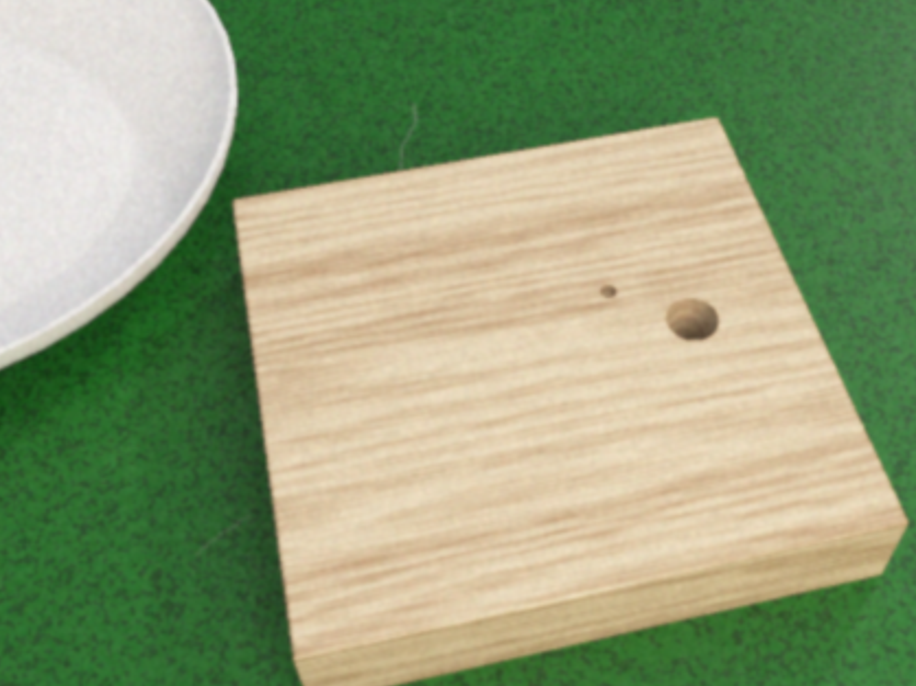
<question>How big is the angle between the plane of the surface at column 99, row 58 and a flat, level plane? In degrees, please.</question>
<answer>~16°.</answer>
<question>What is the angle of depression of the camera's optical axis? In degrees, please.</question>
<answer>~55°.</answer>
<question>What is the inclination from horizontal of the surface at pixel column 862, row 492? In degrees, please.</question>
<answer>~0°.</answer>
